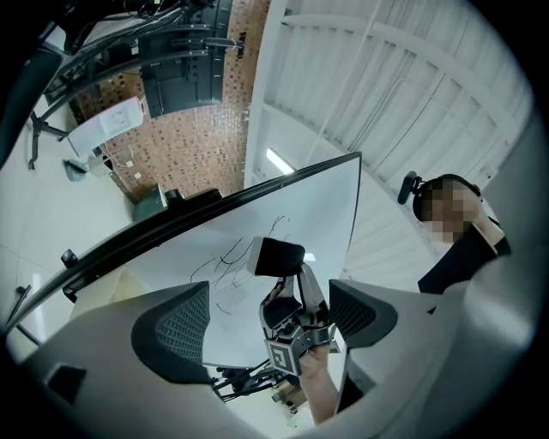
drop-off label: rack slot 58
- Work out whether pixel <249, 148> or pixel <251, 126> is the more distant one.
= pixel <249, 148>
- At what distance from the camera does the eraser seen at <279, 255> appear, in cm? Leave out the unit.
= 17.5
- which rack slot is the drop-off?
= slot 58
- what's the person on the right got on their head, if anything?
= They're wearing a dark headset or strap with a black piece sticking up from it.
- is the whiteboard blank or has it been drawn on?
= It's been drawn on, with some dark squiggly lines.
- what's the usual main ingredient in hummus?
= chickpeas
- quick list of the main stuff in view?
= whiteboard, gripper jaws, brick wall, ceiling light, a person
